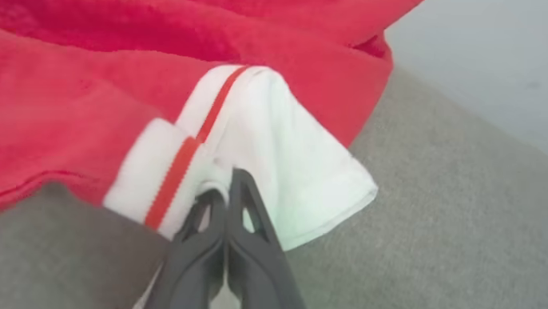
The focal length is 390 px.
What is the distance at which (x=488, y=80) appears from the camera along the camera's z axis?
0.446m

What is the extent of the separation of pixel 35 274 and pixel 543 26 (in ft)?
1.450

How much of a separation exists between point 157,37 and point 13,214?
106 millimetres

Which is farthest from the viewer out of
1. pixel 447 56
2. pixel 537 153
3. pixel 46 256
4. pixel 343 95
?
pixel 447 56

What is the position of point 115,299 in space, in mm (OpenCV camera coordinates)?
(-64, 58, 160)

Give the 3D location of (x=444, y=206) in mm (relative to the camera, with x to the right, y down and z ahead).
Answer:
(98, 30, 251)

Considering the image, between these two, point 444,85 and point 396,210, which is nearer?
point 396,210

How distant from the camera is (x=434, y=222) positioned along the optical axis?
0.795 ft

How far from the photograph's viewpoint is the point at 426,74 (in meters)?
0.468

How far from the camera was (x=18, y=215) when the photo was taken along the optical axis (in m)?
0.156

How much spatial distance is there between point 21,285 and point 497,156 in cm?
29.4

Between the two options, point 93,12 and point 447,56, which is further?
point 447,56

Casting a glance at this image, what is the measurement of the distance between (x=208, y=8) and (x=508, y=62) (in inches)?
13.62

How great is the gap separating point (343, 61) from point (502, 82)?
11.25 inches

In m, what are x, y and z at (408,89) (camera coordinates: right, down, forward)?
(0.093, -0.046, 0.290)

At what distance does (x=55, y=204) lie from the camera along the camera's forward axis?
0.534 feet

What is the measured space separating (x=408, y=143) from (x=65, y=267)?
20.5 centimetres

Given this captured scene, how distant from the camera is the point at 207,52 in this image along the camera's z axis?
0.205 m

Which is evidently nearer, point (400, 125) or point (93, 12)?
point (93, 12)

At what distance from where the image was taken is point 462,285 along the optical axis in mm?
232

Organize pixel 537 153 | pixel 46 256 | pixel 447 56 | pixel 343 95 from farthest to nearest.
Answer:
1. pixel 447 56
2. pixel 537 153
3. pixel 343 95
4. pixel 46 256

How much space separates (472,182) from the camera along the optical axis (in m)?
0.272

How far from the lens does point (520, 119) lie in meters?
0.471
